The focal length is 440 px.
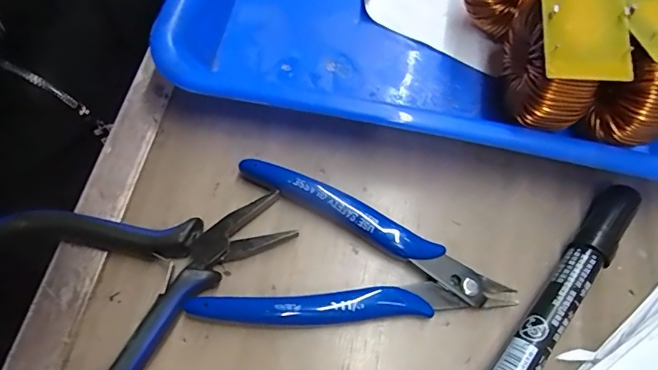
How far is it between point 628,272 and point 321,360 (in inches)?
5.32

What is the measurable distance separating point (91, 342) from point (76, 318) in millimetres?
12

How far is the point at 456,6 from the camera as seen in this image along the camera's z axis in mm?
243

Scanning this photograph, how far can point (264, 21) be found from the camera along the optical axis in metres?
0.23

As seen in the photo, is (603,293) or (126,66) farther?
(126,66)

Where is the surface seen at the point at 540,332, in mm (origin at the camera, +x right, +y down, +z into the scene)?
(78, 55, 163)

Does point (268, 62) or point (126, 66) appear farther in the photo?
point (126, 66)

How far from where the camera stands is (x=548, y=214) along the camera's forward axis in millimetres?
200

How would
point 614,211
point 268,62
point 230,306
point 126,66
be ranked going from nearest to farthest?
point 230,306 < point 614,211 < point 268,62 < point 126,66

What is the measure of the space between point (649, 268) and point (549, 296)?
0.182ft

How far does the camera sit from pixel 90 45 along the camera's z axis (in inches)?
13.40

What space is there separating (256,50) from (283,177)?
7.8 centimetres

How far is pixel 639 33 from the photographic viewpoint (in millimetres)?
164

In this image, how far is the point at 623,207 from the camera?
18.8cm

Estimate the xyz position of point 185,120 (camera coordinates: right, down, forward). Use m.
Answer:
(-0.068, -0.030, 0.209)

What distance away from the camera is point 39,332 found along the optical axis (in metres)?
0.17

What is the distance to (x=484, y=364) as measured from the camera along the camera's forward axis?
171 mm

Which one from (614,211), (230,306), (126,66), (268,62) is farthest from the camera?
(126,66)

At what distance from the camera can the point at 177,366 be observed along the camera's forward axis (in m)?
0.17

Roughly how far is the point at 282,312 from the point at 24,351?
0.10 meters

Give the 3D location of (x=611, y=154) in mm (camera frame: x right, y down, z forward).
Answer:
(113, -12, 180)

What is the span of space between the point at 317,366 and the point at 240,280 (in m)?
0.05
